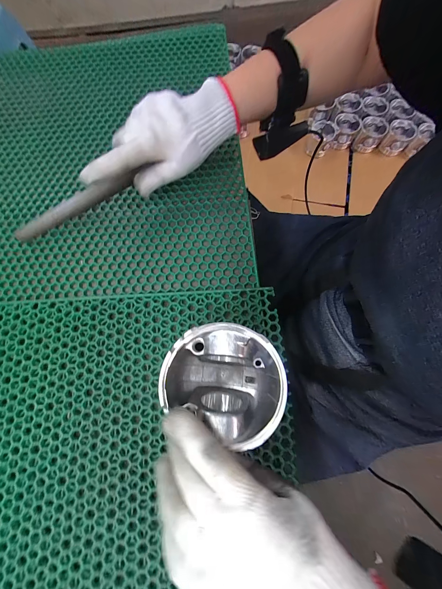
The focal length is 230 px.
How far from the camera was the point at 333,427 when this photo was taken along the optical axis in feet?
1.282

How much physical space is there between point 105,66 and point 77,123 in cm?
11.5

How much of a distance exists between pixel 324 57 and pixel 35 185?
1.274 ft

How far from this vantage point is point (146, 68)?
0.372 meters

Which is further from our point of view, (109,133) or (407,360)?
(109,133)

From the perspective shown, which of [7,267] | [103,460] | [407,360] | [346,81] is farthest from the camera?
[7,267]

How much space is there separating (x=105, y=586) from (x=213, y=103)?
0.480 m

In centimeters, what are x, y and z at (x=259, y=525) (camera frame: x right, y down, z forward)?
(2.4, 14.0, 14.2)

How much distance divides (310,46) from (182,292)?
296 mm

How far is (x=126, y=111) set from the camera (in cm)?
35.1

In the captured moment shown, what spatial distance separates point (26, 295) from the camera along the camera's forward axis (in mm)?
286

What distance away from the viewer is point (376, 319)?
22.9cm

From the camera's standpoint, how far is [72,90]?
0.364 metres

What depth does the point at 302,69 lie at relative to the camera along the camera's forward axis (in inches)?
9.92

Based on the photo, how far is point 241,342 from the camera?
0.613ft

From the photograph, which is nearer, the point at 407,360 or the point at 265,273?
the point at 407,360

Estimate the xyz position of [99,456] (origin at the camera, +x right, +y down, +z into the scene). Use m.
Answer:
(-0.126, 0.167, 0.242)

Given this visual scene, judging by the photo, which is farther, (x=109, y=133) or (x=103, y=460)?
(x=109, y=133)

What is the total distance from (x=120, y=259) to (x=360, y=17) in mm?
359

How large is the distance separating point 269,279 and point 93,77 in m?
0.444

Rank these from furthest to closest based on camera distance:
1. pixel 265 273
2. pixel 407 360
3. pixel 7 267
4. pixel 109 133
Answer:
pixel 265 273, pixel 109 133, pixel 7 267, pixel 407 360

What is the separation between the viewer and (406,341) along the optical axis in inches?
7.72

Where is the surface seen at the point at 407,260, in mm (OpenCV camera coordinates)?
(151, -28, 191)
